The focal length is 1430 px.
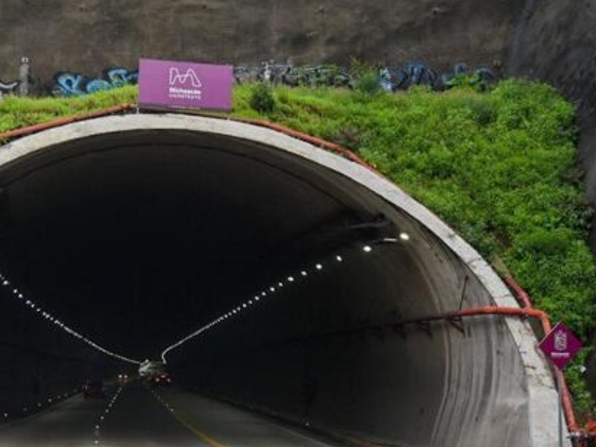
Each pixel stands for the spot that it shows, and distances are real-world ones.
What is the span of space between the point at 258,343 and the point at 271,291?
364 inches

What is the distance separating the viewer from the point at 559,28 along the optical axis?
1540 inches

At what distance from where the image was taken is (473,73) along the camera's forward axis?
43.0 meters

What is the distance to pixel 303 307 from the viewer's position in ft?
169

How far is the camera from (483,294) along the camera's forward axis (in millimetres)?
30159

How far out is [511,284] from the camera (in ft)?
98.9

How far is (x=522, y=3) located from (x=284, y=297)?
1609 cm

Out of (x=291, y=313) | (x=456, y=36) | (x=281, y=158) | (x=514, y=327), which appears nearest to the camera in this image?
(x=514, y=327)

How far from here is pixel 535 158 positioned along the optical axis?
34.0 meters

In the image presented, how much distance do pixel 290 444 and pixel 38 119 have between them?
1102cm

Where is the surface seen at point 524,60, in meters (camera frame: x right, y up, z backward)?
(6.50, 4.70, -41.62)

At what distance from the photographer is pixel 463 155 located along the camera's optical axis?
34705 mm

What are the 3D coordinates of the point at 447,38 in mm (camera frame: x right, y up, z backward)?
(4585, 5682, -44317)

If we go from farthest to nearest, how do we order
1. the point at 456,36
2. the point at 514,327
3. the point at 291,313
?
the point at 291,313 > the point at 456,36 > the point at 514,327

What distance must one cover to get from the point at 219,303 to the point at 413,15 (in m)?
30.7

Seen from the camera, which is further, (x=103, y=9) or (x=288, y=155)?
(x=103, y=9)

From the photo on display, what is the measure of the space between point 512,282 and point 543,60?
11326 millimetres

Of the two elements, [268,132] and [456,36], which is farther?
[456,36]

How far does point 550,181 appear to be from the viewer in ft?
110

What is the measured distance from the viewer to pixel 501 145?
114 ft

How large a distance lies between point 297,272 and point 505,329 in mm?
20105

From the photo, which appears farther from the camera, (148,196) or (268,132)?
(148,196)

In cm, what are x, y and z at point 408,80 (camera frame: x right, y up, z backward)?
(336, 436, -4392)
